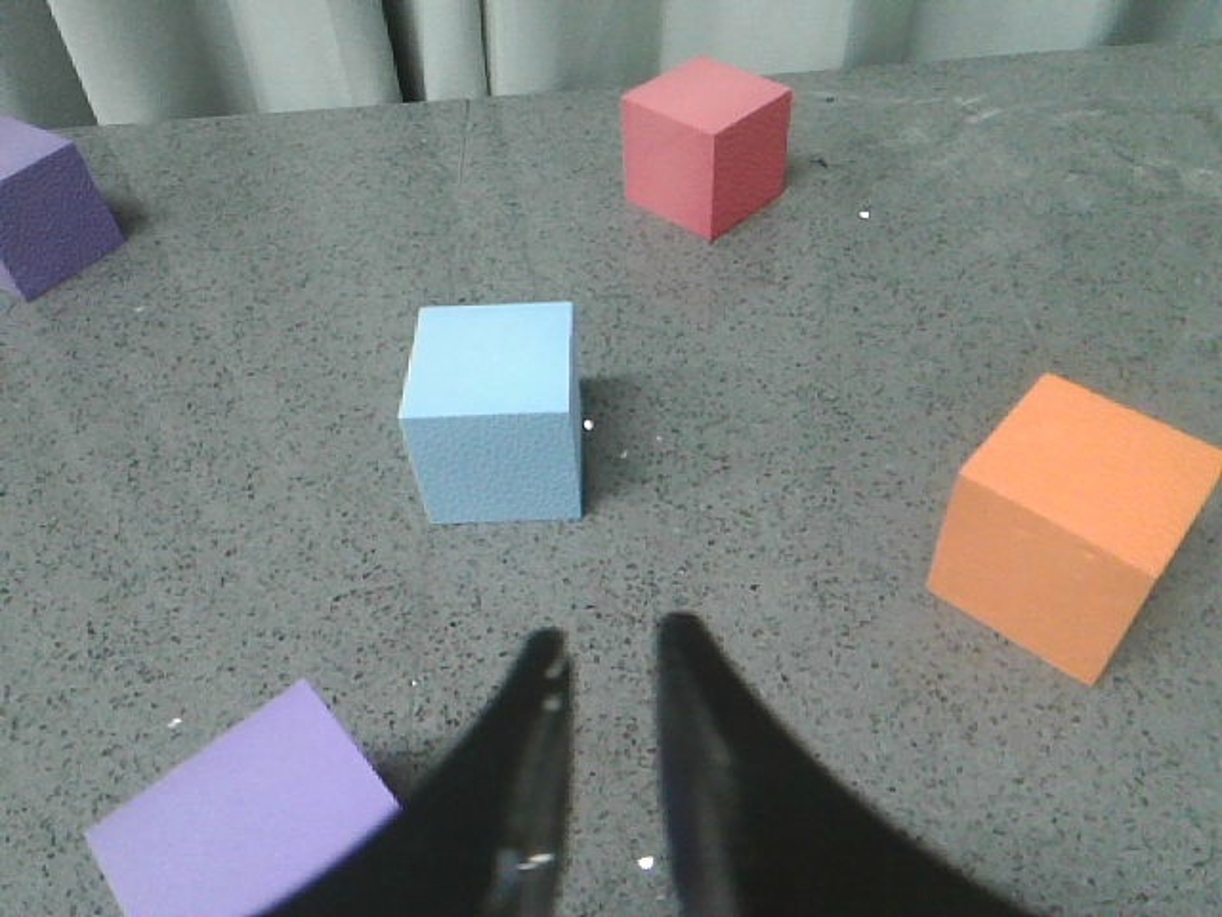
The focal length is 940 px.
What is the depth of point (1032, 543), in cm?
28.6
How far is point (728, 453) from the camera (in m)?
0.39
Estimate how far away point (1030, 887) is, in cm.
26.6
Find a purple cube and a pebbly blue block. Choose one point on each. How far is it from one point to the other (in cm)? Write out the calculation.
Purple cube: pixel (256, 812), depth ≈ 23.0 cm
Pebbly blue block: pixel (489, 409), depth ≈ 32.5 cm
Offset across the image ≈ 11.0 cm
Depth offset = 32.5 − 23.0 = 9.5 cm
Straight-line distance = √(offset across the image² + depth offset²) = √(11.0² + 9.5²) = 14.5 cm
